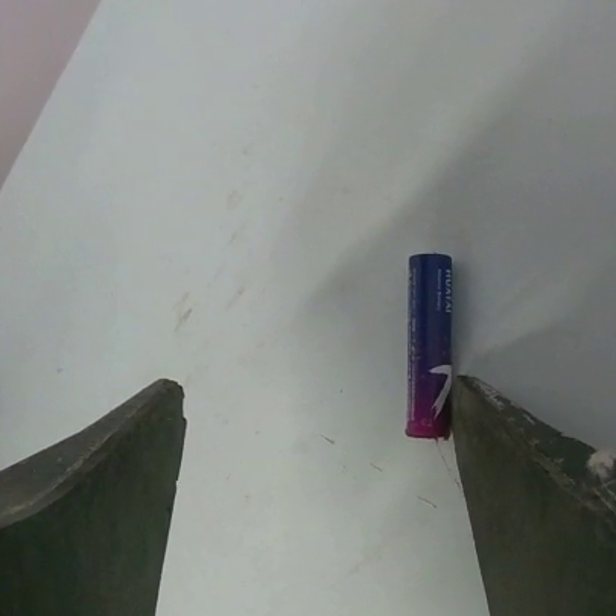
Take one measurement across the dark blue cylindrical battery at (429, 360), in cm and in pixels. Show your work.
Physical size: about 4.2 cm
Edge pixels: (429, 437), (431, 254)
Size in the image = sqrt((431 - 429)^2 + (437 - 254)^2) = 183 px
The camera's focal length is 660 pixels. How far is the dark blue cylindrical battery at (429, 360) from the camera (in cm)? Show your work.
Depth = focal length * physical size / size in the image = 660 * 4.2 / 183 = 15.1 cm
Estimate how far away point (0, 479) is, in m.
0.09
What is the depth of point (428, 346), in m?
0.15
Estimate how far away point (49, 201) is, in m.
0.32
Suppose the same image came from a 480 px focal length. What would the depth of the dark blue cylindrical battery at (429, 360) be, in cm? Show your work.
Depth = focal length * physical size / size in the image = 480 * 4.2 / 183 = 11.0 cm
